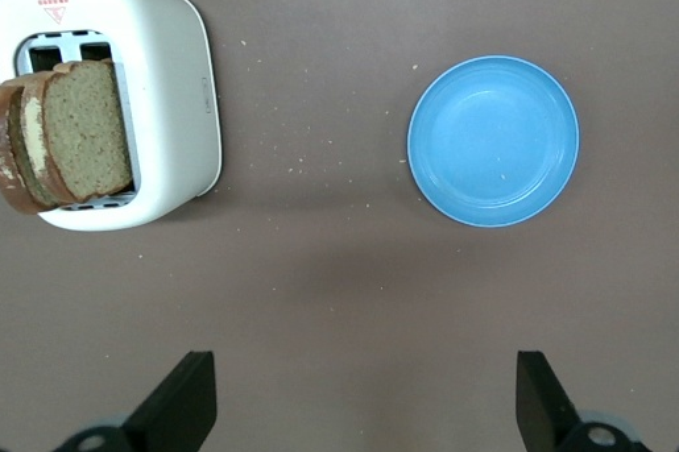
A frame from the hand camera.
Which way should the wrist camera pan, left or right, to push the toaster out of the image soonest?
right
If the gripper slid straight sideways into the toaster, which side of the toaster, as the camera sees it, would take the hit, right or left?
right
